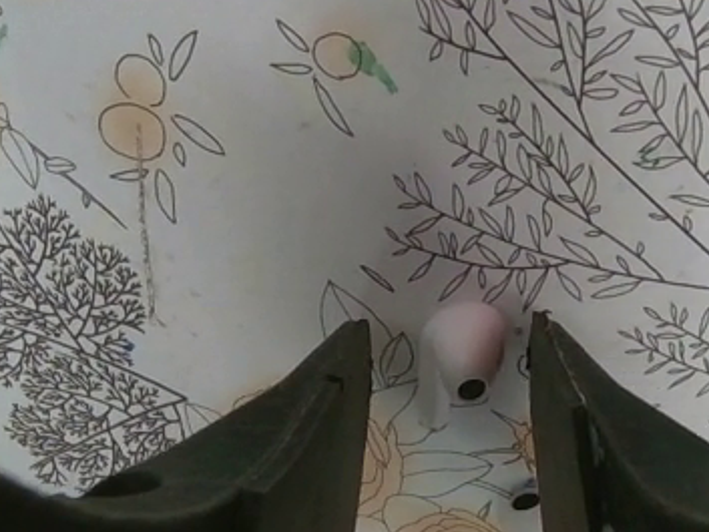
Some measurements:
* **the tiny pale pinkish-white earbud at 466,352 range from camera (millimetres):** 154
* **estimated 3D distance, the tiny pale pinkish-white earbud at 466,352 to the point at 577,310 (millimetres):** 23
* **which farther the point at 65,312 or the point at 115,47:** point at 65,312
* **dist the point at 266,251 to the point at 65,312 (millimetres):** 48
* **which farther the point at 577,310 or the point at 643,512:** point at 577,310
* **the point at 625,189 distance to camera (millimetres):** 132
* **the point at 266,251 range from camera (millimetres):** 155
